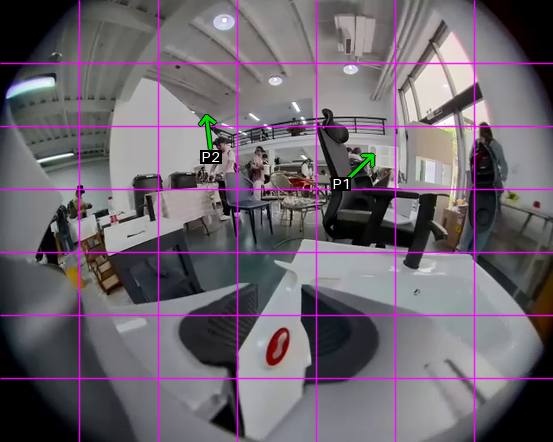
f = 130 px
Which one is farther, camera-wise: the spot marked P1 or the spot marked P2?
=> The spot marked P2
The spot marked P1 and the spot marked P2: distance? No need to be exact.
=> 7.4 metres
